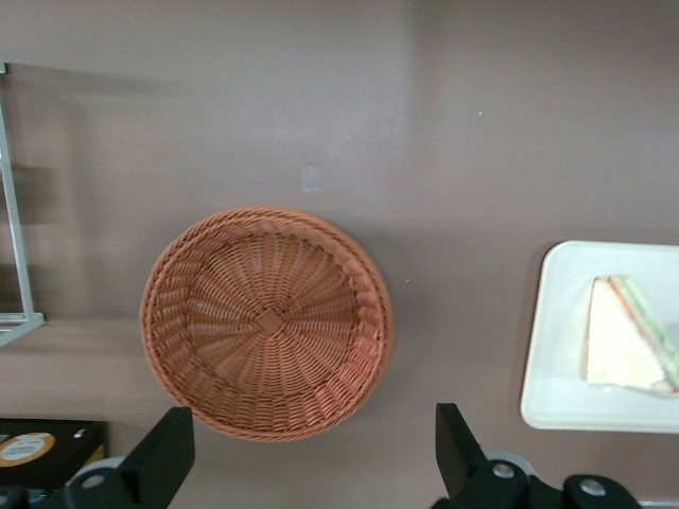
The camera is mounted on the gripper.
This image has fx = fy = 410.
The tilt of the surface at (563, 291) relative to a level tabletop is 1°.
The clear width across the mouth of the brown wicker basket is 273 mm.
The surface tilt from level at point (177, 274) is 61°.
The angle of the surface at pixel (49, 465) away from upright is 4°.
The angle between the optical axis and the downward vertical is 11°.
